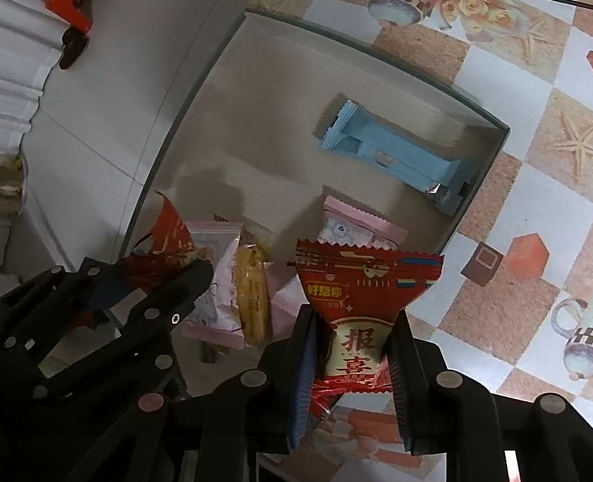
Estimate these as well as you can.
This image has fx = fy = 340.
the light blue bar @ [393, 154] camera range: 7.6 inches
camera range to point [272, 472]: 10.2 inches
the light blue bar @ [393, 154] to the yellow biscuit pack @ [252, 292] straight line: 5.1 inches
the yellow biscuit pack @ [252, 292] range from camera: 9.1 inches
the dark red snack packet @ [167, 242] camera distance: 5.8 inches
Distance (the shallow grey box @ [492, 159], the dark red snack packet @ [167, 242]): 6.7 inches
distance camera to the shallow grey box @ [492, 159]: 6.2 inches
